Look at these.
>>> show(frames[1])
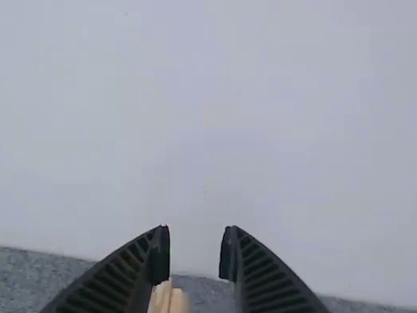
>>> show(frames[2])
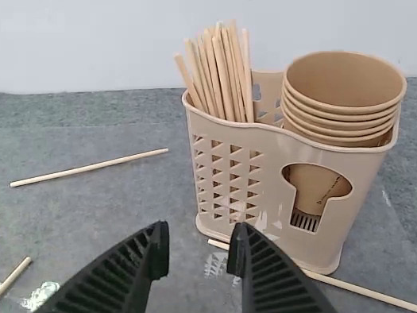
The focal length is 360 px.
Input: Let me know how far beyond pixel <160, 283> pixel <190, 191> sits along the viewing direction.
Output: 8 centimetres
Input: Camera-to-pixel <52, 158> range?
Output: 45 centimetres
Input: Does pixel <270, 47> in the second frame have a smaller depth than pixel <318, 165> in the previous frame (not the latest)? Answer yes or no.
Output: no
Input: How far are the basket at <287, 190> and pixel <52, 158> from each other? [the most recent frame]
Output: 31 centimetres
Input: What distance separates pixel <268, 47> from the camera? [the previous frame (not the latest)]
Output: 35 centimetres
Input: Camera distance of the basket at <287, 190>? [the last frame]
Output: 27 centimetres
